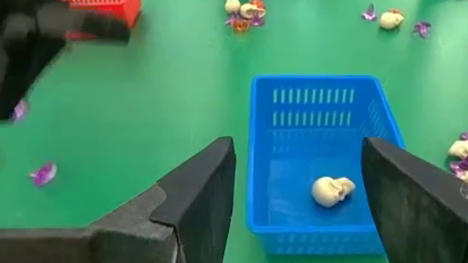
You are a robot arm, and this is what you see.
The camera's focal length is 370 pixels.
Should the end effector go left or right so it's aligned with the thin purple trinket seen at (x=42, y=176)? left
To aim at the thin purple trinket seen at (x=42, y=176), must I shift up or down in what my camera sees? down
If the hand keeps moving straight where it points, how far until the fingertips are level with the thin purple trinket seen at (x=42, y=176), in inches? 6.7
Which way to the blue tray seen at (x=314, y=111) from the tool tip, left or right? right
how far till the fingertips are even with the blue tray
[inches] 8.8
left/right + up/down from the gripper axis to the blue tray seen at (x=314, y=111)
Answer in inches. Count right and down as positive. 1.4, 3.2
